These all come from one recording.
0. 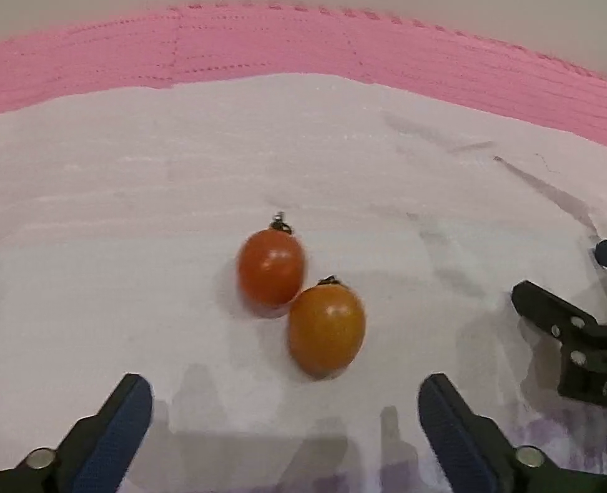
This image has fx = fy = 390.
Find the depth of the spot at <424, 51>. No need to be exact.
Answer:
~325 mm
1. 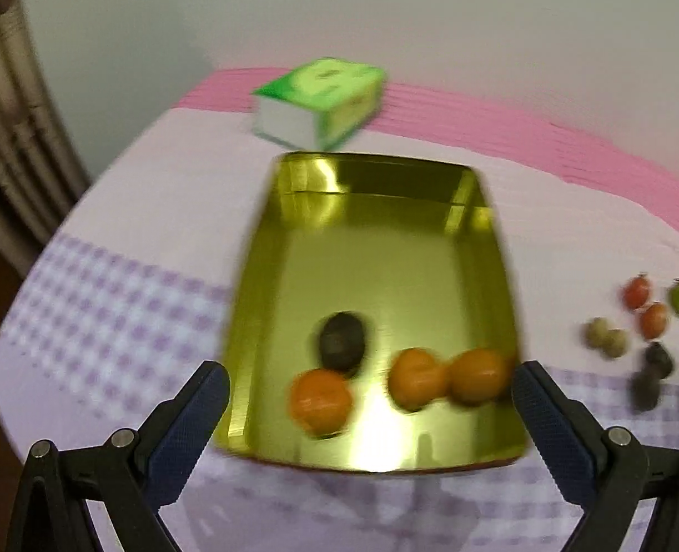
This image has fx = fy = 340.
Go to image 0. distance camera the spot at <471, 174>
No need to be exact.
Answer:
~230 mm
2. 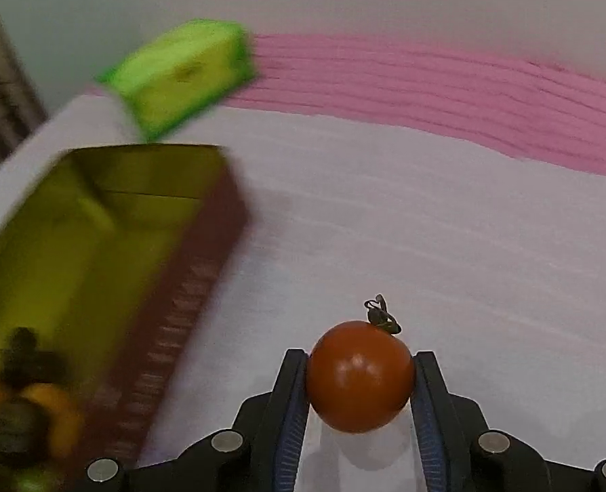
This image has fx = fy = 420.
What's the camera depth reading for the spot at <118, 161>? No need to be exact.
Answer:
~280 mm
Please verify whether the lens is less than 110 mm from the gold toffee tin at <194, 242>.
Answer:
Nope
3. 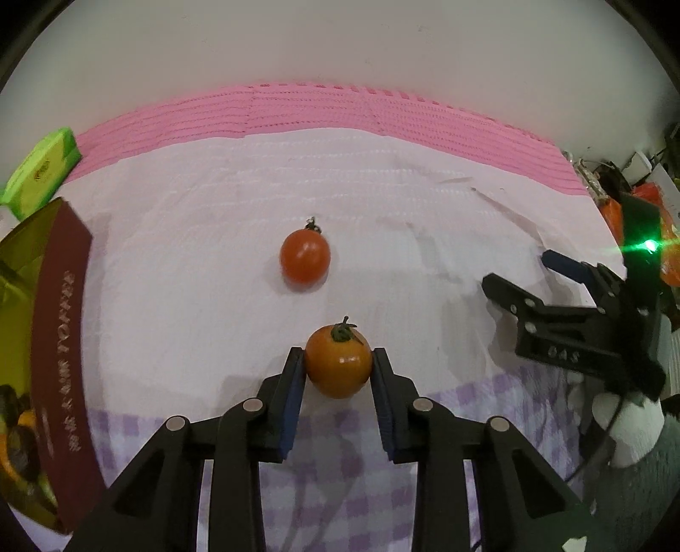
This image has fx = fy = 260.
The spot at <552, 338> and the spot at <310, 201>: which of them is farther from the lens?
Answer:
The spot at <310, 201>
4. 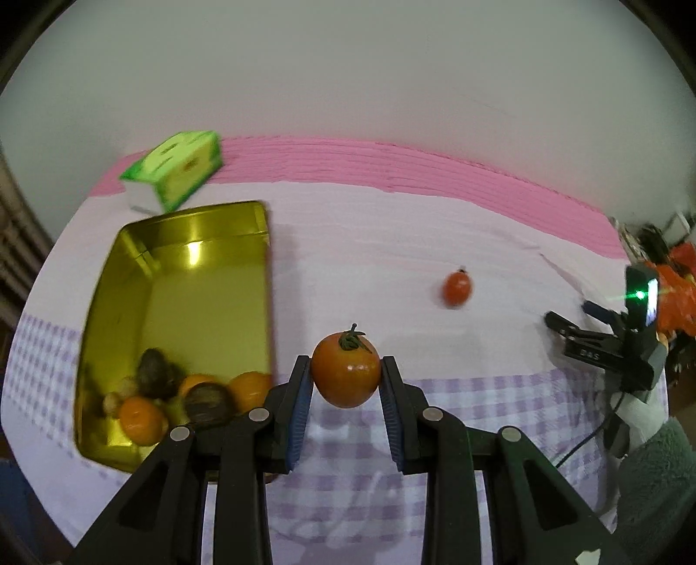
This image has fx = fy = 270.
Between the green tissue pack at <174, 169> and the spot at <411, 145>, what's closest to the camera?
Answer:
The green tissue pack at <174, 169>
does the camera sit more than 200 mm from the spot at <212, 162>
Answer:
Yep
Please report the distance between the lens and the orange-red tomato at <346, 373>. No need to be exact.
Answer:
~102 mm
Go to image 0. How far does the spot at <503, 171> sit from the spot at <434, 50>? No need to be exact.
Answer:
~169 mm
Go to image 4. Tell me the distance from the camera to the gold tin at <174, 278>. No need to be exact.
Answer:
~235 mm
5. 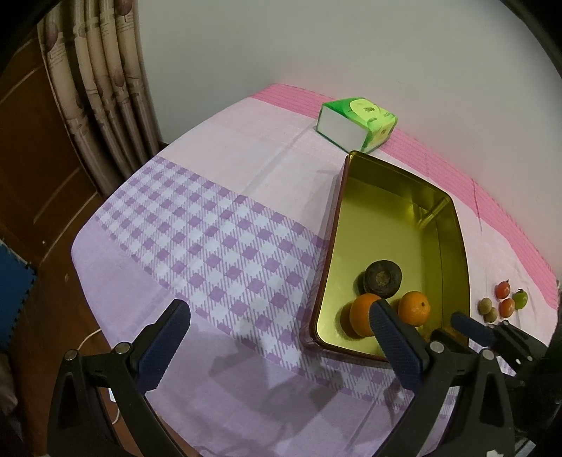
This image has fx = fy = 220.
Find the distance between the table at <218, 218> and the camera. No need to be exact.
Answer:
~237 mm
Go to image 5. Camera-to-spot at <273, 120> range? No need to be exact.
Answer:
~357 mm
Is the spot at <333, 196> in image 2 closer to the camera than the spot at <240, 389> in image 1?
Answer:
Nope
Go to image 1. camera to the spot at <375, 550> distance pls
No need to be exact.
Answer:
~159 mm
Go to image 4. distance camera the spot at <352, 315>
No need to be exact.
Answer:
~238 mm
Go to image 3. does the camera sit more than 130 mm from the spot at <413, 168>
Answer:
Yep
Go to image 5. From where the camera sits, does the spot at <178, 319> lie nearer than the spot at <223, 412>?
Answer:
Yep
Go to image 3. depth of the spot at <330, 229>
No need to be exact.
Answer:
~178 mm
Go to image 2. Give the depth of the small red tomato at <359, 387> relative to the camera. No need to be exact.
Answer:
~101 mm
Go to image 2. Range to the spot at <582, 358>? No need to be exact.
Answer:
~154 mm
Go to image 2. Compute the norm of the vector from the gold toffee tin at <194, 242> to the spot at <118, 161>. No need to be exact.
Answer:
~127 mm
